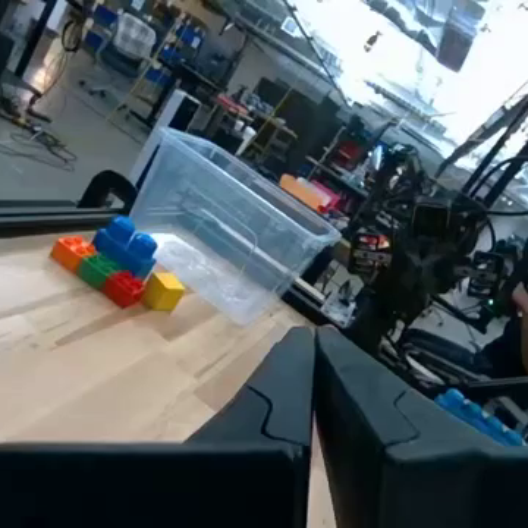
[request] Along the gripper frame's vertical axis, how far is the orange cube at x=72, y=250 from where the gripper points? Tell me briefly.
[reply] Move the gripper 0.091 metres down.
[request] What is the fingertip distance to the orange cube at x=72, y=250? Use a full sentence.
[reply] The orange cube at x=72, y=250 is located 0.429 metres from the end effector's fingertips.
